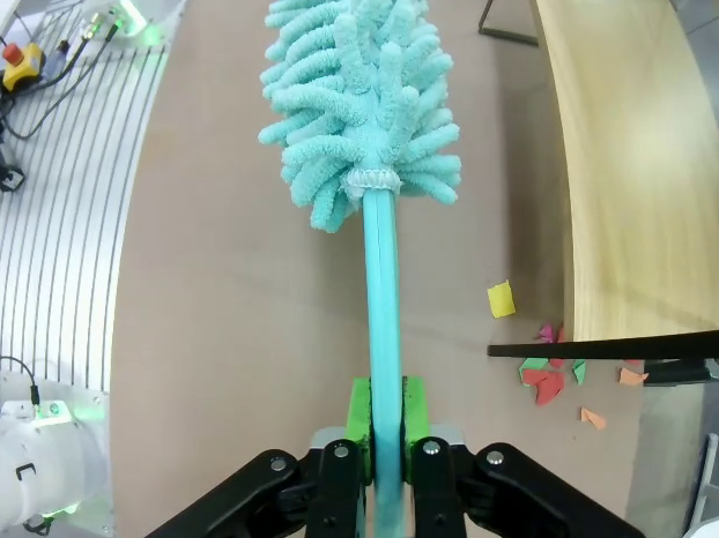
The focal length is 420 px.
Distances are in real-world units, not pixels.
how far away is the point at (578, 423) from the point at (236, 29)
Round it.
62 cm
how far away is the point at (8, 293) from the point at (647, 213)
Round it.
86 cm
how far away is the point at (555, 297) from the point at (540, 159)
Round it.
16 cm
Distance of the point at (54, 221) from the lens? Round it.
55 cm
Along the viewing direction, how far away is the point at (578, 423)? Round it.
39 cm
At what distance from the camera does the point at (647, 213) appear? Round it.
26 cm
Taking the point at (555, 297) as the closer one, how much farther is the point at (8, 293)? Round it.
12 cm
